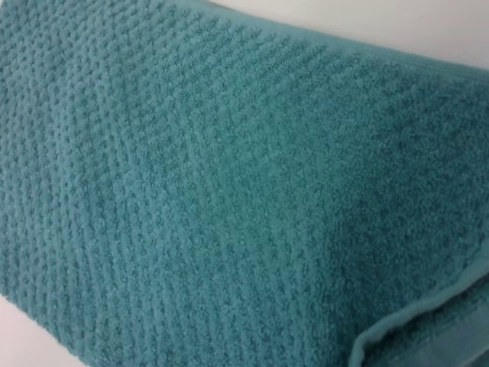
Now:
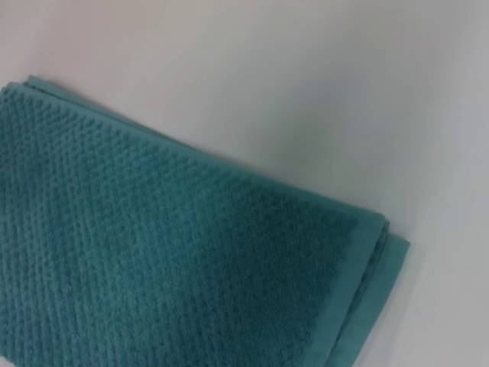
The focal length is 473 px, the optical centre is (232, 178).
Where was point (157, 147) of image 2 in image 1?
[214, 20]
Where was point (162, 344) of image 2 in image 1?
[228, 303]
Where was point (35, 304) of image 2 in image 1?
[61, 244]
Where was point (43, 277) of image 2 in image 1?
[70, 208]
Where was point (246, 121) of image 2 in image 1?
out of view
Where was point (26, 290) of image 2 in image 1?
[50, 226]
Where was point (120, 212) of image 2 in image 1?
[165, 117]
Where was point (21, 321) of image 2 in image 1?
[44, 267]
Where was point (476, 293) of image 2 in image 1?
out of view
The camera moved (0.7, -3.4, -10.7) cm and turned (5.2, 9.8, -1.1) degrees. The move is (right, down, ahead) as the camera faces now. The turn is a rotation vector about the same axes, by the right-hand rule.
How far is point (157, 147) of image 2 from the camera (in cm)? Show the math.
Match in image 1: (214, 20)
Lens distortion: small
With the camera's turn undone = (214, 20) rotated by (-5.2, -9.8, 1.1) degrees = (136, 63)
Shift in y = 63 − 147 = -84 px
Pixels from centre = 63 − 178 = -115 px
Depth = (focal length × move down − pixels from centre × move ahead) / shift = (473 × (-3.4) − (-115) × (-10.7)) / (-84) = (-1608.2 − 1230.5) / (-84) = -2838.7 / (-84) = 33.8 cm
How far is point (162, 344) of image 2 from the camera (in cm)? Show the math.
Match in image 1: (228, 303)
Lens distortion: small
With the camera's turn undone = (228, 303) rotated by (-5.2, -9.8, 1.1) degrees = (142, 352)
Shift in x = 142 − 162 = -20 px
Pixels from centre = 142 − 232 = -90 px
Depth = (focal length × move right − pixels from centre × move ahead) / shift = (473 × 0.7 − (-90) × (-10.7)) / (-20) = (331.1 − 963) / (-20) = -631.9 / (-20) = 31.6 cm
